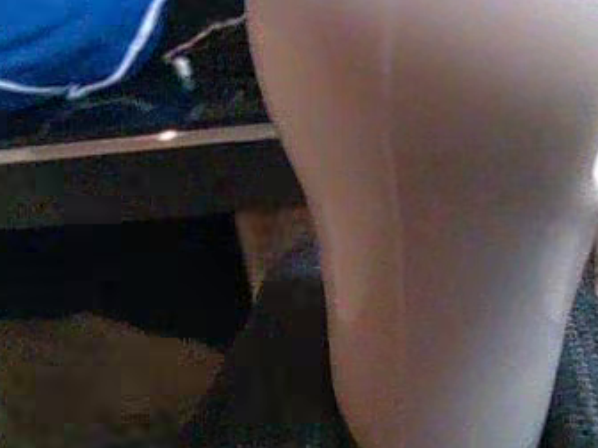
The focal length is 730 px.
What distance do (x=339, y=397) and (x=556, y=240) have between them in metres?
0.024

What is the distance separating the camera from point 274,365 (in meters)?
0.068

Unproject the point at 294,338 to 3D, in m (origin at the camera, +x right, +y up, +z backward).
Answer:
(0.000, -0.011, -0.070)

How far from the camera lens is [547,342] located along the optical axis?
5.9 centimetres

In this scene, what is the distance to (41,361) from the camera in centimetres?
88.0

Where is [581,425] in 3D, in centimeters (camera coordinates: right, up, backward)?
(2.4, -1.7, -6.0)

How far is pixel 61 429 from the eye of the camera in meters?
0.953

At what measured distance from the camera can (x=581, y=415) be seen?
0.061 metres

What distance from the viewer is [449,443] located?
0.061 meters

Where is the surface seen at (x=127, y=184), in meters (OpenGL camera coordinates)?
(-0.114, 0.027, -0.497)

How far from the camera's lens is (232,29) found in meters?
0.618

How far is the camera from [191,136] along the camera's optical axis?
46.9 centimetres

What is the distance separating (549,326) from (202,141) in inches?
16.60

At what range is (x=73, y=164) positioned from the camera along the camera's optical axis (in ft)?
1.629

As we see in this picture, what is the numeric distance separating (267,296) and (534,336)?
1.12 inches

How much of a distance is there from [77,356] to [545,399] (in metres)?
0.853
